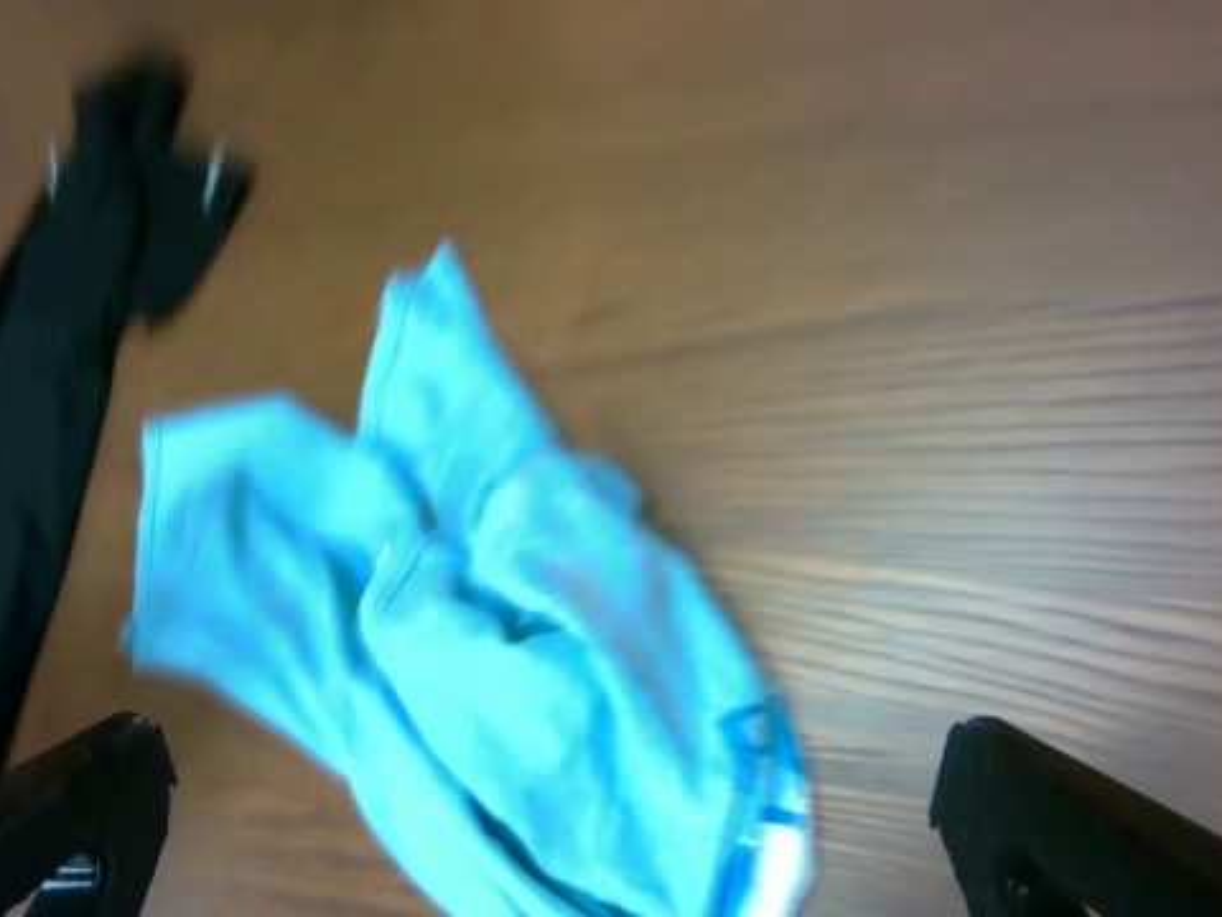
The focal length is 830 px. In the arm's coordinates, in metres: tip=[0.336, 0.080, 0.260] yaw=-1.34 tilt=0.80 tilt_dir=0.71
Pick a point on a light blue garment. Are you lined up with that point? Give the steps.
Light blue garment: pixel (411, 582)
Where the gripper would land if lowered straight down: (850, 699)
Error right in the picture: about -0.183 m
Error up in the picture: about 0.051 m
Picture right, in the arm's axes = (cos(yaw), sin(yaw)) = (cos(-1.34), sin(-1.34)) = (0.229, -0.973)
Picture up, in the arm's axes = (-sin(yaw), cos(yaw)) = (0.973, 0.229)
Move = error right * picture right + error up * picture up = -0.183 * (0.229, -0.973) + 0.051 * (0.973, 0.229) = (0.008, 0.190) m
Target = tip + move = (0.336, 0.080) + (0.008, 0.190) = (0.344, 0.270) m
Length of the move = sqrt(0.008^2 + 0.190^2) = 0.190 m
Lined up (within 0.02 m)? 0.190 >= 0.02, so no
